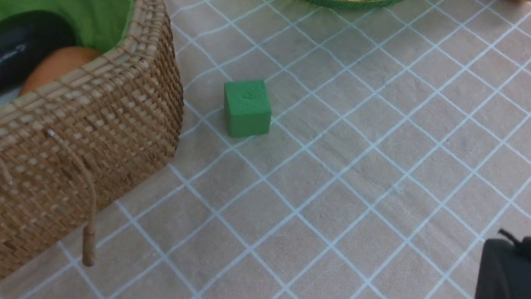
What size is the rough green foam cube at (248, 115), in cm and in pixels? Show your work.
Real span ~ 4.6 cm
Edges: (244, 81), (251, 135)
Span in pixels = sqrt((251 - 244)**2 + (135 - 81)**2) = 54 px
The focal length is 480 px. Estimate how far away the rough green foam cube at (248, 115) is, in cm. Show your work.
Distance from the camera = focal length * real span / span in pixels = 480 * 4.6 / 54 = 40.9 cm
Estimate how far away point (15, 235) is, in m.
0.314
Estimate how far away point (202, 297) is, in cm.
34.5
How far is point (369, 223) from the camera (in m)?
0.391
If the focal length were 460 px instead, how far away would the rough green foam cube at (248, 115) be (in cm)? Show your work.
Distance from the camera = focal length * real span / span in pixels = 460 * 4.6 / 54 = 39.2 cm
